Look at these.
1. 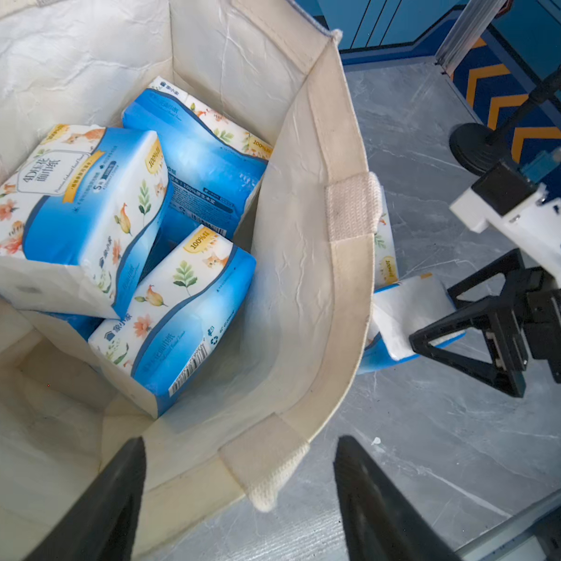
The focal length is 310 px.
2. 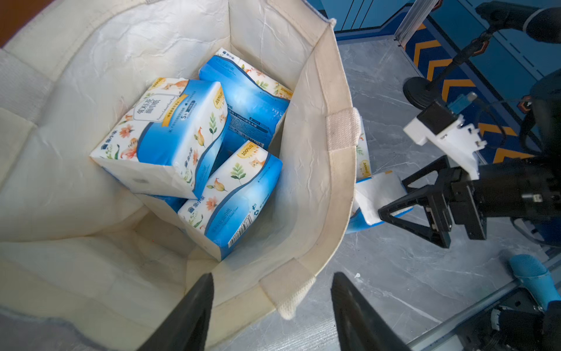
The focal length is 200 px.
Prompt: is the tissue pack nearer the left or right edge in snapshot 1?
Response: left

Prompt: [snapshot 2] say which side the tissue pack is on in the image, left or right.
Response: left

